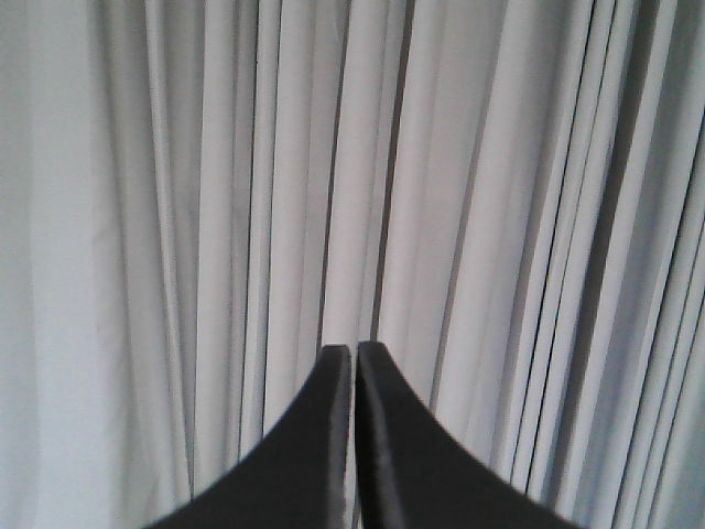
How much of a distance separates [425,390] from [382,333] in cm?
18.6

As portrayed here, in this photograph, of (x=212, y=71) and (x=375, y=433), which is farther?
(x=212, y=71)

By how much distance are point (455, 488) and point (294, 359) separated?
1.03 m

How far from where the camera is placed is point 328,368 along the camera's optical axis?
102mm

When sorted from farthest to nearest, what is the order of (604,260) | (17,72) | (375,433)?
(604,260)
(17,72)
(375,433)

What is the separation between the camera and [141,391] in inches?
40.53

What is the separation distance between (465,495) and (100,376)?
100.7 cm

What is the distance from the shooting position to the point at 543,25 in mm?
953

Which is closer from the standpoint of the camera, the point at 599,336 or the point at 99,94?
the point at 99,94

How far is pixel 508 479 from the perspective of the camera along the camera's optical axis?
1.14m

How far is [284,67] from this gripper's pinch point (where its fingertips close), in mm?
848

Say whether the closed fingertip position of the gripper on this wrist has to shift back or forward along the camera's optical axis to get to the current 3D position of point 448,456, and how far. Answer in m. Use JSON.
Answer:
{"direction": "back", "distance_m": 0.045}

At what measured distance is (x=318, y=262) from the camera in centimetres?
105.2

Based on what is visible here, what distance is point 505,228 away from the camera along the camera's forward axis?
1043 millimetres

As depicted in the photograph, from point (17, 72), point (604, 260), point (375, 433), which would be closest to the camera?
point (375, 433)

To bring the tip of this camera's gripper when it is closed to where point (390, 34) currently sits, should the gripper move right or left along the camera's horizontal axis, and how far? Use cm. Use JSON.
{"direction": "right", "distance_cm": 6.3}

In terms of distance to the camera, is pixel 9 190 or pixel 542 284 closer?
pixel 9 190

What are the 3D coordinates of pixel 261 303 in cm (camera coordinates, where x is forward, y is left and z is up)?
(102.9, 17.4, -10.7)

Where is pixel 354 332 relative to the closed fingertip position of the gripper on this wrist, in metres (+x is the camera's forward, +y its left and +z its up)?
(0.936, 0.000, -0.135)

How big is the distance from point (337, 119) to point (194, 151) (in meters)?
0.26

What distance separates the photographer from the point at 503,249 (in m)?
1.06

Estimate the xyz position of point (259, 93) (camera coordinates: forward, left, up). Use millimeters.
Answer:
(919, 159, 259)

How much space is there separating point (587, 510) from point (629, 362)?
1.185ft

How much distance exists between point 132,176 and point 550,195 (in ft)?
2.44

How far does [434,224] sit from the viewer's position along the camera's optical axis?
1.04 meters

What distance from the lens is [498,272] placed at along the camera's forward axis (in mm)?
1065

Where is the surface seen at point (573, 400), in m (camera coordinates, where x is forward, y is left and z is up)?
(1.110, -0.441, -0.310)
